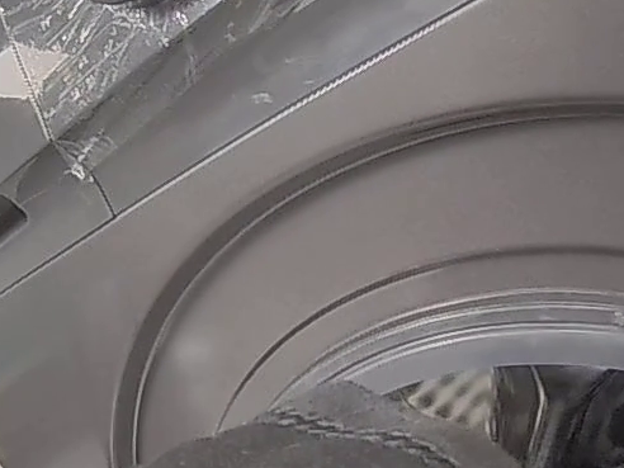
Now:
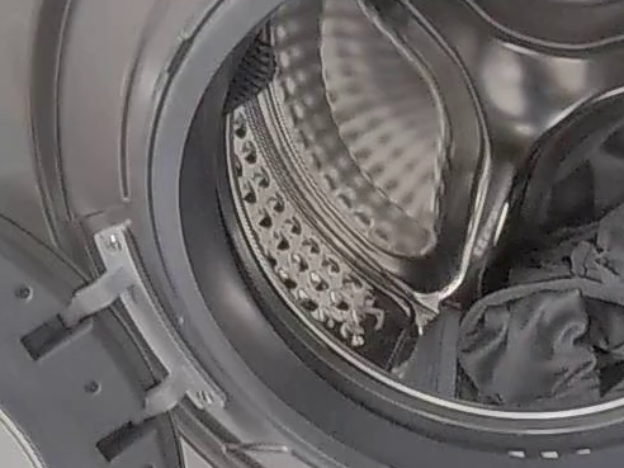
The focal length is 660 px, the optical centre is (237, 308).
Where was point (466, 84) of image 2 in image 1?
hidden
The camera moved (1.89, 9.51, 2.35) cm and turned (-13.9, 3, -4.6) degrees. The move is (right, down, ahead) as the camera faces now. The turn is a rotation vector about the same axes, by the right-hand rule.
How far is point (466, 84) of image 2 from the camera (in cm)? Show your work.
Same point in image 1: hidden, so can't triangulate
Estimated depth: about 49.2 cm
